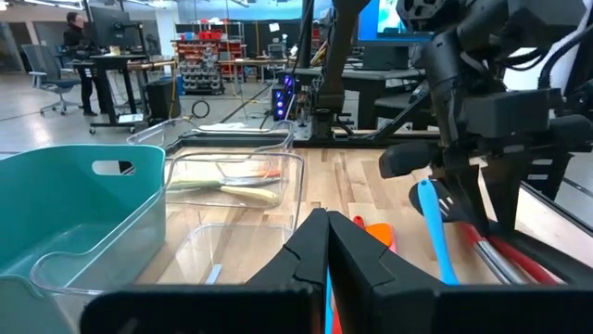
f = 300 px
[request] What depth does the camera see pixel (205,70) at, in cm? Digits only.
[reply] 436.3
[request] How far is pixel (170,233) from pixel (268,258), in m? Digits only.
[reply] 0.151
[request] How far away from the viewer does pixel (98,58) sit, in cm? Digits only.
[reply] 293.4
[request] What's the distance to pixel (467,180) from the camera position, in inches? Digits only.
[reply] 11.6
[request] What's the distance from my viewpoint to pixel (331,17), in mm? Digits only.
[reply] 599
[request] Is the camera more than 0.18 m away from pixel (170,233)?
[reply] Yes.
